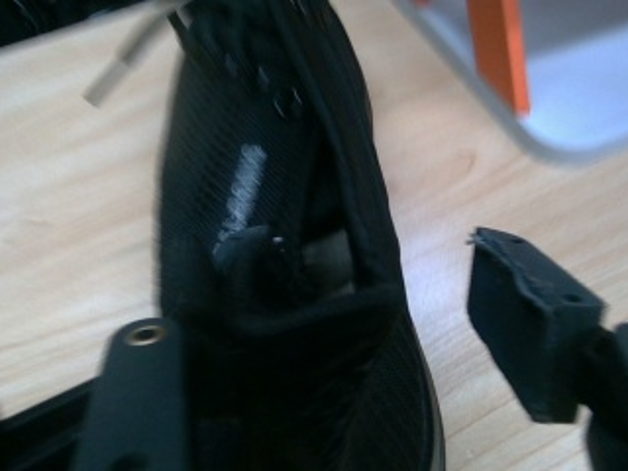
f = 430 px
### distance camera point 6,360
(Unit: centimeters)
Depth: 18.4 cm.

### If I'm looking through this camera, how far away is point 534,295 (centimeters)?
Approximately 7.3 cm.

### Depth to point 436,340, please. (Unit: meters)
Around 0.163 m.

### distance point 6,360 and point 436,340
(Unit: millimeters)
180 mm

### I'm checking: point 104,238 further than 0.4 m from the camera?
no

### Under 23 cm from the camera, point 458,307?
yes

